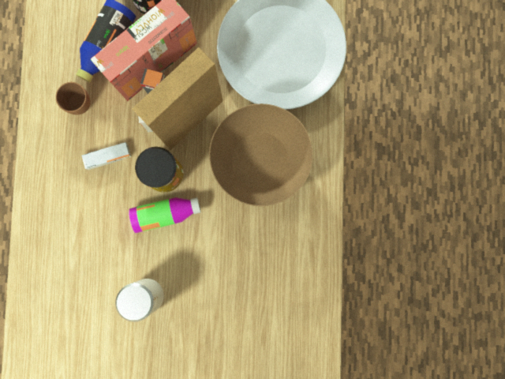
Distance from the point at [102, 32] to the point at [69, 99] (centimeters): 15
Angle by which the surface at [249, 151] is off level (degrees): 0
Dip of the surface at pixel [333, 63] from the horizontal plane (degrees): 26
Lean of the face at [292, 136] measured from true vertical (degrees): 30
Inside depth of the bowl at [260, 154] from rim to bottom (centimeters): 8
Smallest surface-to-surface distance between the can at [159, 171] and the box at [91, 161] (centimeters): 4
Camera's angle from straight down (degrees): 5
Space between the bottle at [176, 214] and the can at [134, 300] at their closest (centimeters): 9
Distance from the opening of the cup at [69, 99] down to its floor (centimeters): 5
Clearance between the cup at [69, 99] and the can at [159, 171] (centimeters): 15
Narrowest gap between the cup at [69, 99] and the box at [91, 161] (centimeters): 8
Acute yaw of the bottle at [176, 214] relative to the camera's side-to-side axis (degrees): 13
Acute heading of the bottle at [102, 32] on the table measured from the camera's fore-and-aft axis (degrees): 28
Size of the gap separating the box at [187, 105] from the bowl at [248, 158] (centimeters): 4
